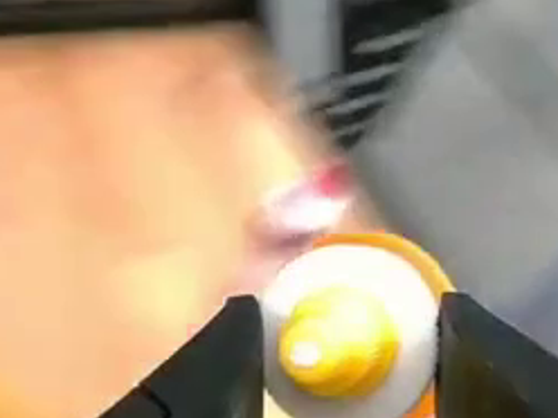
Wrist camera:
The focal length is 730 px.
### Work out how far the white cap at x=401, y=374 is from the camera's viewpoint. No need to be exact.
10 cm

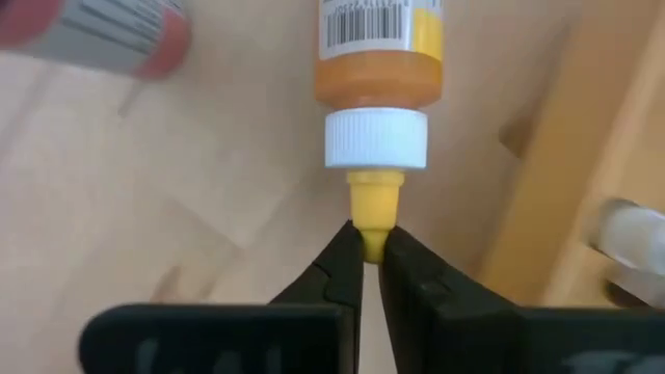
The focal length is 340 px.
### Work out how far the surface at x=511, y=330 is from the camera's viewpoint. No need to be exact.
4 cm

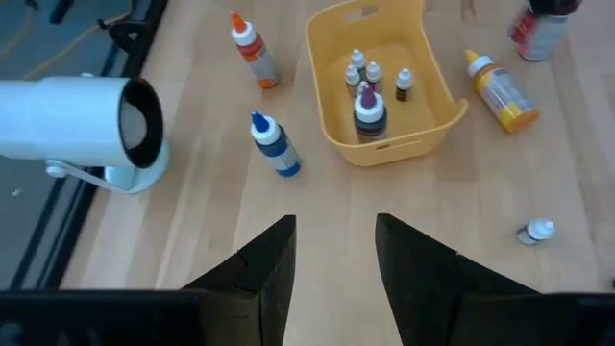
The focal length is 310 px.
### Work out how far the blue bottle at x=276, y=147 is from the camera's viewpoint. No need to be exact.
33 cm

